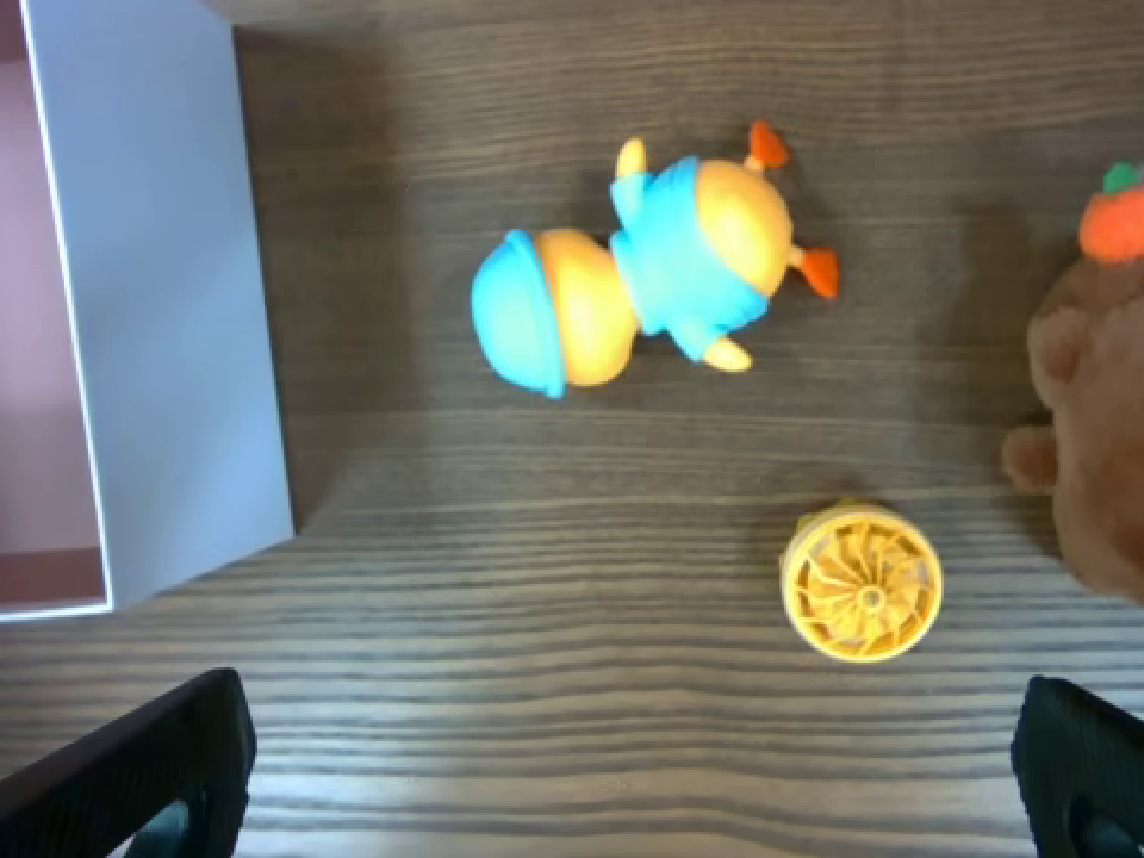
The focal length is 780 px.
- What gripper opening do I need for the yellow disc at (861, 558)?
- That'd be about 51 mm.
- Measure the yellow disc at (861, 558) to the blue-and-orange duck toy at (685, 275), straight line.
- 106 mm or so.
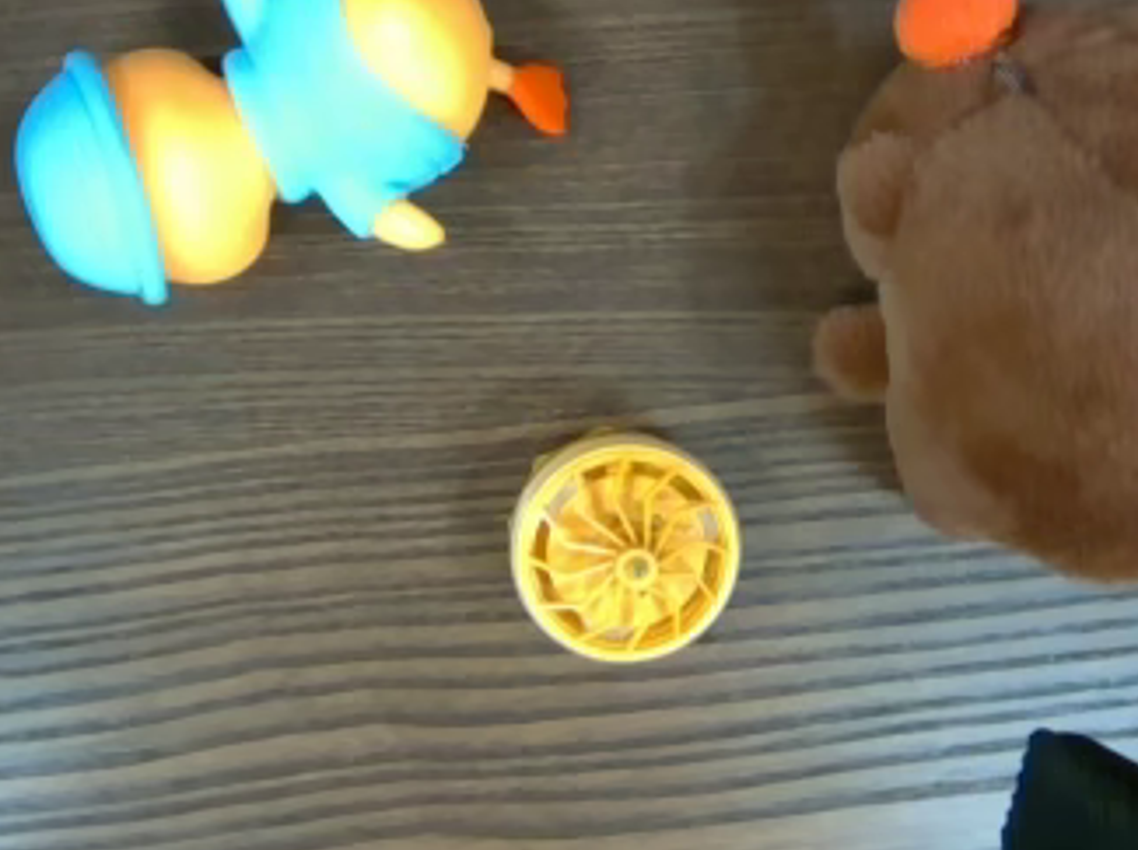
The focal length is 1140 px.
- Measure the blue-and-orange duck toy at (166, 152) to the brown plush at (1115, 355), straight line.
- 177 mm or so.
